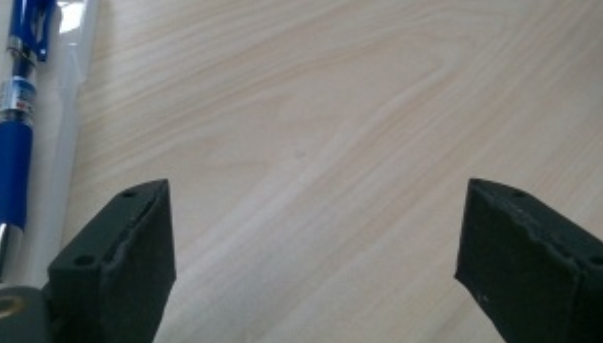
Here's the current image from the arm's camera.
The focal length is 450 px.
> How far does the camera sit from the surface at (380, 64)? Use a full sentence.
The estimated depth of the surface at (380, 64) from the camera is 21.8 cm.
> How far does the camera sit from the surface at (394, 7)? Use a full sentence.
The estimated depth of the surface at (394, 7) from the camera is 24.8 cm.
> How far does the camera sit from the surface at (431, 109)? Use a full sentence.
The estimated depth of the surface at (431, 109) from the camera is 20.8 cm.
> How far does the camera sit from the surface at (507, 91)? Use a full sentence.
The estimated depth of the surface at (507, 91) from the camera is 22.7 cm.
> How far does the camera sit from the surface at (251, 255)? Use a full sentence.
The estimated depth of the surface at (251, 255) from the camera is 15.0 cm.
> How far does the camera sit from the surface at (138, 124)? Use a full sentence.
The estimated depth of the surface at (138, 124) from the camera is 16.9 cm.
